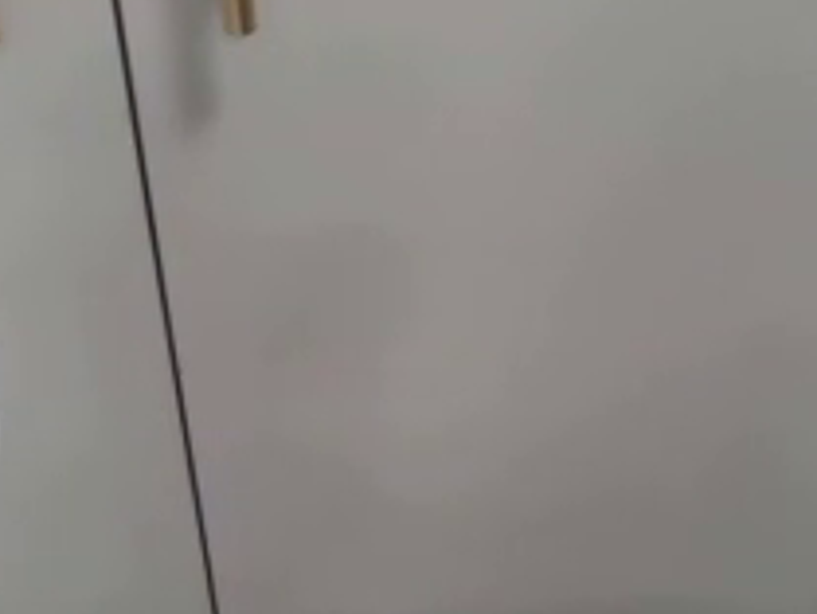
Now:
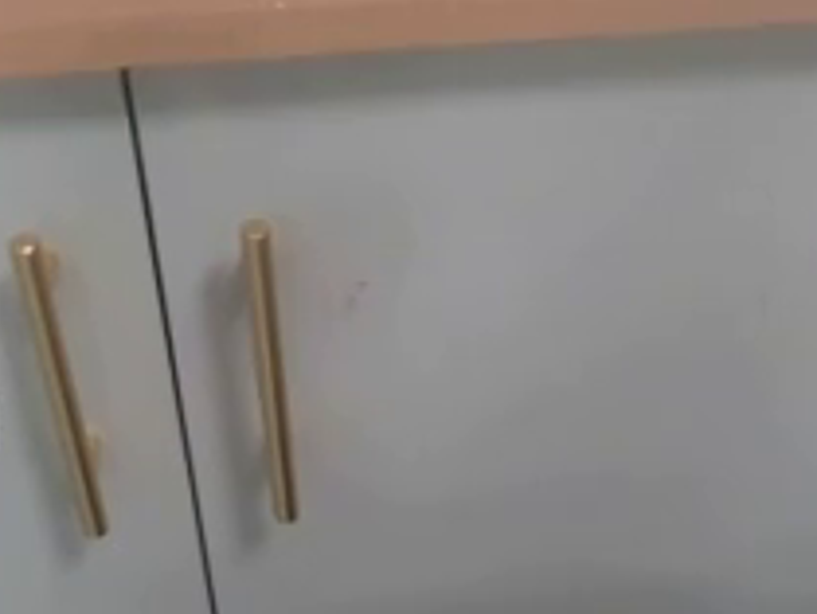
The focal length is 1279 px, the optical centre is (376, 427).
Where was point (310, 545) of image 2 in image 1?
[275, 109]
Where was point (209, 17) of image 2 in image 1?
out of view
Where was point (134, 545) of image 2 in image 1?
[40, 91]
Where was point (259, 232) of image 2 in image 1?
out of view
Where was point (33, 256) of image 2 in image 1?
out of view
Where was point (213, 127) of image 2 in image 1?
out of view
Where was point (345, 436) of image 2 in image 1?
out of view
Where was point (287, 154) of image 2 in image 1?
out of view
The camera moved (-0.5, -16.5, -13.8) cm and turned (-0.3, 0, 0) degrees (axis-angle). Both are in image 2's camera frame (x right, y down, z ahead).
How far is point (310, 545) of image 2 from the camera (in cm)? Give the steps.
Match in image 1: (275, 109)
Lens distortion: small
Without the rotation = (275, 109) rotated by (0.3, 0, 0) degrees = (275, 102)
Shift in y = 102 − 545 = -443 px
Pixels from centre = 102 − 427 = -325 px
Depth = (focal length × move down − pixels from centre × move ahead) / shift = (1279 × (-16.5) − (-325) × (-13.8)) / (-443) = (-21103.5 − 4485) / (-443) = -25588.5 / (-443) = 57.8 cm
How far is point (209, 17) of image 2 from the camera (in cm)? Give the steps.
Match in image 1: out of view, so can't triangulate
Estimated depth ≈ 38.1 cm
